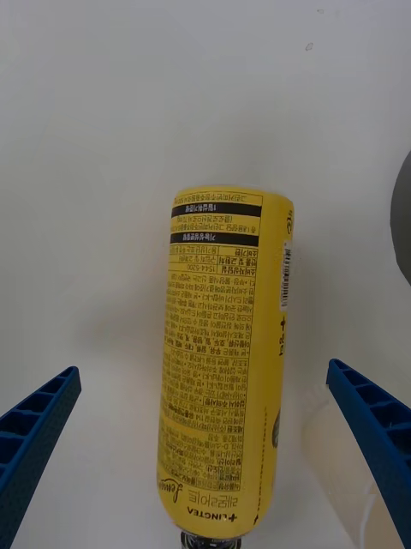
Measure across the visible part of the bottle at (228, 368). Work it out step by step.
True span ≈ 5.9 cm
Endpoints: (162, 364), (282, 372)
Span in pixels = √((282 - 162)² + (372 - 364)²) = 120 px
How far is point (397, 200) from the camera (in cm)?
22.1
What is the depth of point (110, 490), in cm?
20.6
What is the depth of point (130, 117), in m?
0.21
